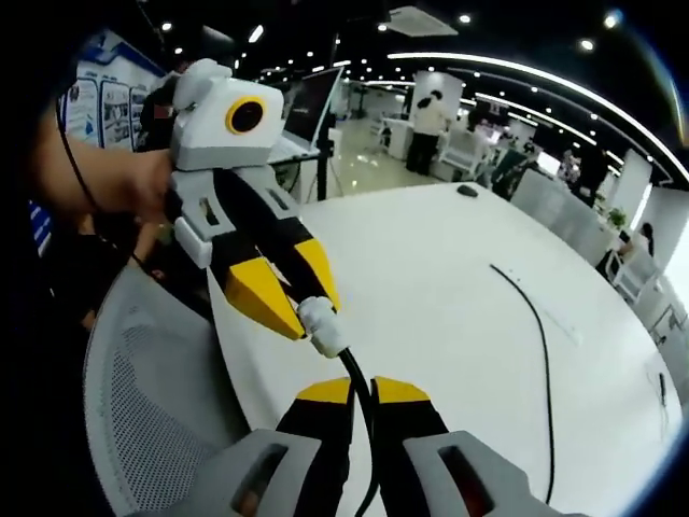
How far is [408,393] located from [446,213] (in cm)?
67.7

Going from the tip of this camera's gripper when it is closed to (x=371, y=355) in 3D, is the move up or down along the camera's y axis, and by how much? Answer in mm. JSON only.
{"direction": "down", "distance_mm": 58}

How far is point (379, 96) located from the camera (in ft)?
14.68

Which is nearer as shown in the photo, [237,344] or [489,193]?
[237,344]

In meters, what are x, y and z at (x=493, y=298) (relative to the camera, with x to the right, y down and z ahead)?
(0.282, 0.061, 0.401)

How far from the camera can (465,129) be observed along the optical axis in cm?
222.7

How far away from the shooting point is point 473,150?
2.30 m

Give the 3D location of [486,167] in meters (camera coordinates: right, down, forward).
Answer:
(1.758, -1.355, 2.472)

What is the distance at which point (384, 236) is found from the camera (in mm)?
521

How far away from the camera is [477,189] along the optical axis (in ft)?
3.12

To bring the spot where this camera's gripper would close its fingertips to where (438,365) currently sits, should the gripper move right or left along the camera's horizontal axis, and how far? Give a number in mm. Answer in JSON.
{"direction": "right", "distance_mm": 116}

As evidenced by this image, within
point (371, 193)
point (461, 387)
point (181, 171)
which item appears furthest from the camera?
point (371, 193)

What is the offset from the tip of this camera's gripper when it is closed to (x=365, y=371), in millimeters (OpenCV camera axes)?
(10, 73, 154)

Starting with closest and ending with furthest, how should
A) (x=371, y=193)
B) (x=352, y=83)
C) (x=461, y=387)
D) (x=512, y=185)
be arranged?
(x=461, y=387), (x=371, y=193), (x=512, y=185), (x=352, y=83)

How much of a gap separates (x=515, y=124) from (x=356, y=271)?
19.481 ft

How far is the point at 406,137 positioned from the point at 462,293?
3.79m

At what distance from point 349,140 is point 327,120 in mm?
4356

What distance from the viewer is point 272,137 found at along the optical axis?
0.13 metres

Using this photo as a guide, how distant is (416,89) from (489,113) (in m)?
2.73

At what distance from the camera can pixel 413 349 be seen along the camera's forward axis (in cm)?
30.9

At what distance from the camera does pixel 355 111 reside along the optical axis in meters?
4.76

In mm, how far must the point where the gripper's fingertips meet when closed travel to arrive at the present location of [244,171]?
147

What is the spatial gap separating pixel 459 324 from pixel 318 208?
45.0cm

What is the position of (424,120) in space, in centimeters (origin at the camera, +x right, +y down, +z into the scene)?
(103.7, -220.3, 274.8)

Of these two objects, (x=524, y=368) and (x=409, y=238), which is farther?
(x=409, y=238)

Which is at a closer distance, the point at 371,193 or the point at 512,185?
the point at 371,193

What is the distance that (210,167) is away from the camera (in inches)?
4.23
